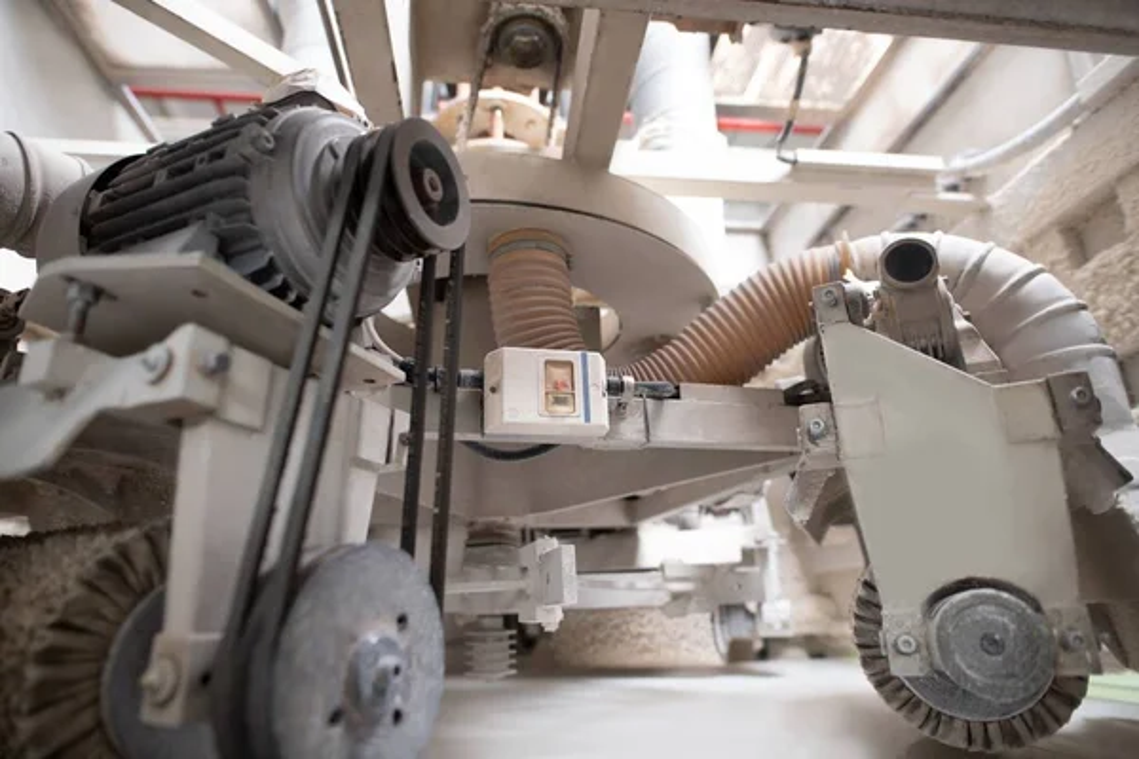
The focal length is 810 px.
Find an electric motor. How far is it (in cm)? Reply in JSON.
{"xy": [268, 202], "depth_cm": 79.6}
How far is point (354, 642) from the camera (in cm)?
67.7
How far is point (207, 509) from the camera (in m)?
0.70
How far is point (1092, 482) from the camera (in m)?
1.05
